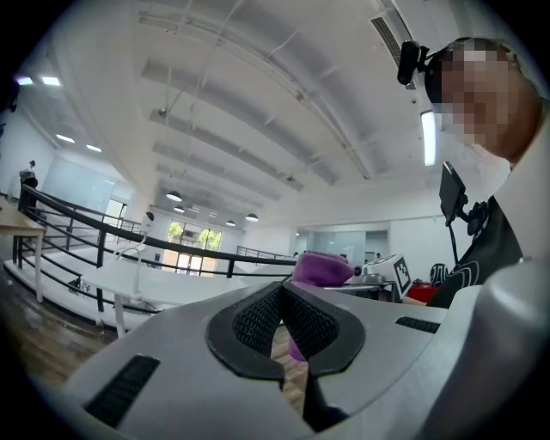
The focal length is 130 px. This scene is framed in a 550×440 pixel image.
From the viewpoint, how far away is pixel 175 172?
4.776 meters

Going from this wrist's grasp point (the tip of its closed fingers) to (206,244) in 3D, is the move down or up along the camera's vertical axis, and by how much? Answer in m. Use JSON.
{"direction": "down", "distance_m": 1.491}

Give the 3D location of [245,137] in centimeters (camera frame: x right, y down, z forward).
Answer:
(-94.0, -225.4, 317.7)

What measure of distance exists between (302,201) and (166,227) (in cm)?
782.7

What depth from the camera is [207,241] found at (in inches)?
283.01

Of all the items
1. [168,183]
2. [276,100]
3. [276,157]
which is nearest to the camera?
[276,100]

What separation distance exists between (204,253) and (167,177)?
6.307 metres

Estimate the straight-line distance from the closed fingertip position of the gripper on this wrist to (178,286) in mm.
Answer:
1130

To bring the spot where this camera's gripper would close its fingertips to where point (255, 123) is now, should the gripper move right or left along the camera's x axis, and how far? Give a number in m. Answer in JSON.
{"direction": "left", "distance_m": 0.538}

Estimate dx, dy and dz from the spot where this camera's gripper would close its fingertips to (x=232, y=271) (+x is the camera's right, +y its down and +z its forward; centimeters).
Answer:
(-59.1, 59.6, 138.9)

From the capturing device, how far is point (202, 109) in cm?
226.6

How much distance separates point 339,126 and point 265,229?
599.0 centimetres

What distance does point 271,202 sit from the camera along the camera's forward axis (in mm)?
7134

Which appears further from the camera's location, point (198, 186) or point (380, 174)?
point (198, 186)

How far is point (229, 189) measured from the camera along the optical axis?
6228 millimetres

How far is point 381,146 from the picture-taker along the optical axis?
2.327m

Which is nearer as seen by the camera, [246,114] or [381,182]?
[246,114]

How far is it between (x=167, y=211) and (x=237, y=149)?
19.966ft

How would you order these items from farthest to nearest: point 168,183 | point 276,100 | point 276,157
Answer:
point 168,183 → point 276,157 → point 276,100

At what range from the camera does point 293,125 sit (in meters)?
2.537

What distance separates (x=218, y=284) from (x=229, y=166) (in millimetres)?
4614

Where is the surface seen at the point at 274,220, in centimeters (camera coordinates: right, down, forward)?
(-25.4, 8.0, 667.0)

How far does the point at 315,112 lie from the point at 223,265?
29.065ft

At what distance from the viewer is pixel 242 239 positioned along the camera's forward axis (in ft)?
27.031

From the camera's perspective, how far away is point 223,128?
9.486 feet

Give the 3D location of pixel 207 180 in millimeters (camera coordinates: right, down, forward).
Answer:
(-3351, -1813, 5483)

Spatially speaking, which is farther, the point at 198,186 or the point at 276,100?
the point at 198,186
